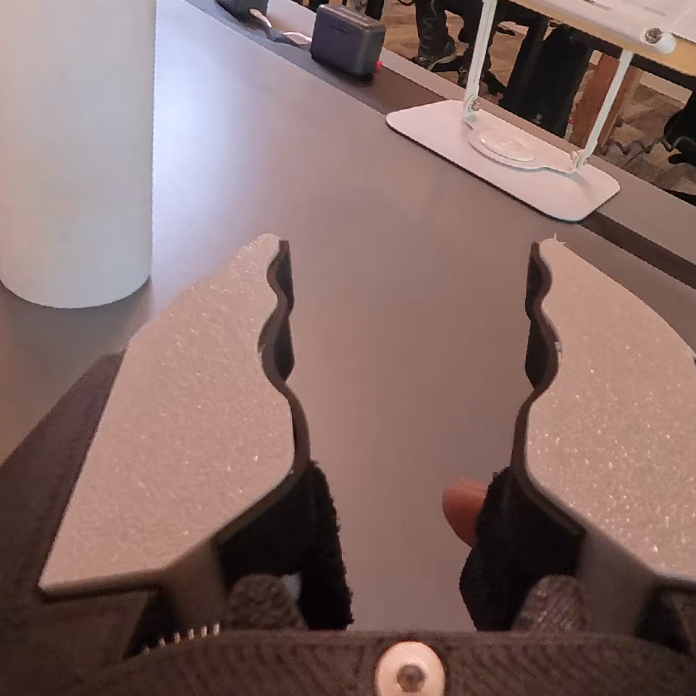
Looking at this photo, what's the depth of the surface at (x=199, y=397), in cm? 8.8 cm
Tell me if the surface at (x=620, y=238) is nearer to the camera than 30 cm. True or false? false
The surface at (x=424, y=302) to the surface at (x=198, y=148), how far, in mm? 222 mm
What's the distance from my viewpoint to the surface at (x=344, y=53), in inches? 25.0 in
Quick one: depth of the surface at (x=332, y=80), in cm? 63.1 cm
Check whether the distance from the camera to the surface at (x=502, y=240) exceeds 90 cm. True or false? false
